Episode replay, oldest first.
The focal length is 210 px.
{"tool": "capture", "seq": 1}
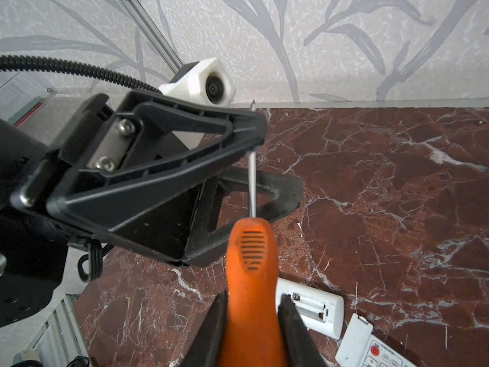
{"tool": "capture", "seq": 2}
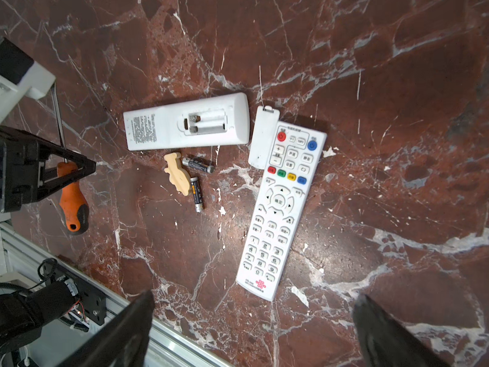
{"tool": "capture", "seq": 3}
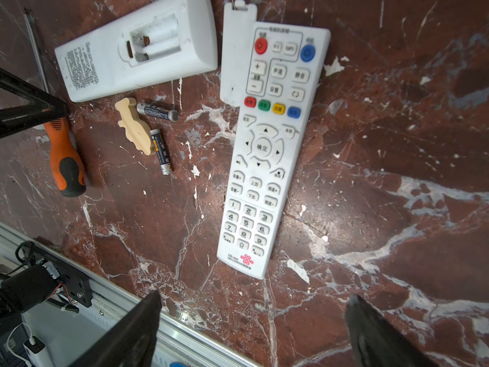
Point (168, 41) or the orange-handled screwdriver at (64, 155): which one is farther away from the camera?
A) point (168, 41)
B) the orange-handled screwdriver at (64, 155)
B)
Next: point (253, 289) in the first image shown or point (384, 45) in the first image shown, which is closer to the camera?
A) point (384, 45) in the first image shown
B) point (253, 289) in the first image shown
B)
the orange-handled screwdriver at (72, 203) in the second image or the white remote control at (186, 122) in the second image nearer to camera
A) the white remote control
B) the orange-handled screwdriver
A)
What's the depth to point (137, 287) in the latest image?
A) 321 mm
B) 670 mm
A)
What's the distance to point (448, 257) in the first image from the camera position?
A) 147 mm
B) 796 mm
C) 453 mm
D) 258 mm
D)
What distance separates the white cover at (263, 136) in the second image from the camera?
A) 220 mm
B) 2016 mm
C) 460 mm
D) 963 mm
A)
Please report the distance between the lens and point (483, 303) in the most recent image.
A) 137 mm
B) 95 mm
A)
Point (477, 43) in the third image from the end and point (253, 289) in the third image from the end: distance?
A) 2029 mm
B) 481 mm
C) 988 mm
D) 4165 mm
B)
